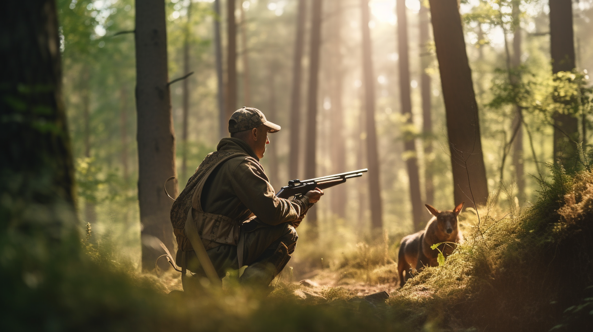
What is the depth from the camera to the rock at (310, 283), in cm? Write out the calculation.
Opposite edges: (300, 281), (319, 286)
Real span across the line of sight ≈ 35.3 cm
Span in pixels = √((319 - 300)² + (286 - 281)²) = 20 px
Focal length ≈ 400 px
Distance from the camera = focal length × real span / span in pixels = 400 × 35.3 / 20 = 706.0 cm
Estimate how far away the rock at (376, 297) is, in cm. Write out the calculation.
Opposite edges: (366, 300), (388, 294)
Real span across the line of sight ≈ 31.8 cm
Span in pixels = √((388 - 366)² + (300 - 294)²) = 23 px
Distance from the camera = focal length × real span / span in pixels = 400 × 31.8 / 23 = 553.0 cm
